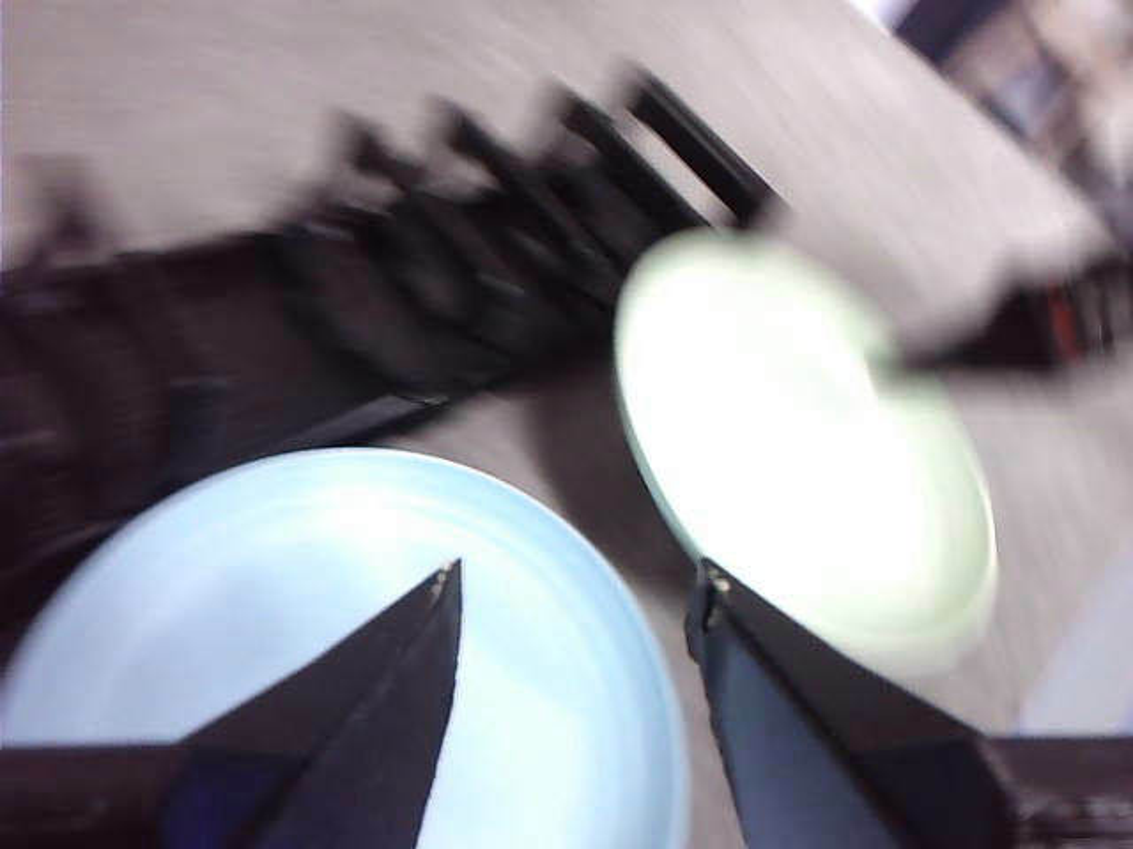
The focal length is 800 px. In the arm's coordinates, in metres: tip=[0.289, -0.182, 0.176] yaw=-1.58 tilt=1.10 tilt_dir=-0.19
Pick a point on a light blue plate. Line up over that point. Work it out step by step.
Light blue plate: at (266, 561)
Where the gripper would land: (406, 840)
Gap right in the picture: about -0.062 m
Gap up in the picture: about 0.084 m
Picture right, in the arm's axes = (cos(yaw), sin(yaw)) = (cos(-1.58), sin(-1.58)) = (-0.009, -1.000)
Picture up, in the arm's axes = (-sin(yaw), cos(yaw)) = (1.000, -0.009)
Move = gap right * picture right + gap up * picture up = -0.062 * (-0.009, -1.000) + 0.084 * (1.000, -0.009) = (0.085, 0.061) m
New position = tip + move = (0.289, -0.182) + (0.085, 0.061) = (0.374, -0.121) m
Distance to move = sqrt(0.085^2 + 0.061^2) = 0.105 m
Lined up already (within 0.02 m)? 0.105 >= 0.02, so no
